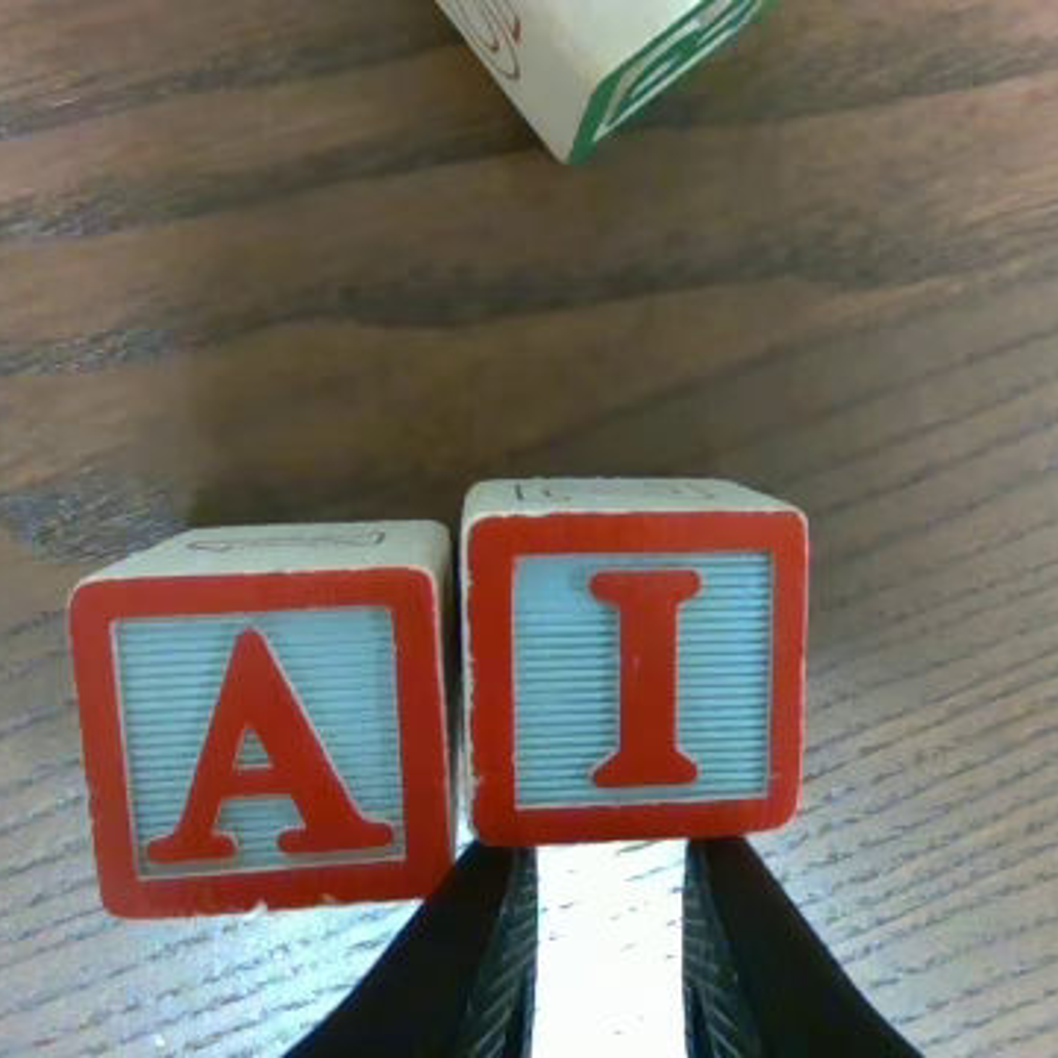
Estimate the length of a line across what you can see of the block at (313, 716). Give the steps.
Actual span ≈ 3.0 cm
Endpoints: (80, 728), (444, 710)
Span in pixels = √((444 − 80)² + (728 − 710)²) = 364 px
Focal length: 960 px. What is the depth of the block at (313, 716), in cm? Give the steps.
Distance from the camera = focal length × actual span / span in pixels = 960 × 3.0 / 364 = 7.9 cm
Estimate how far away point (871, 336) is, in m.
0.112
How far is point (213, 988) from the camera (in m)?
0.113
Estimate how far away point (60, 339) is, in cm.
10.1
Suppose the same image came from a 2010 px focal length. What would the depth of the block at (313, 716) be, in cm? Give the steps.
Distance from the camera = focal length × actual span / span in pixels = 2010 × 3.0 / 364 = 16.6 cm
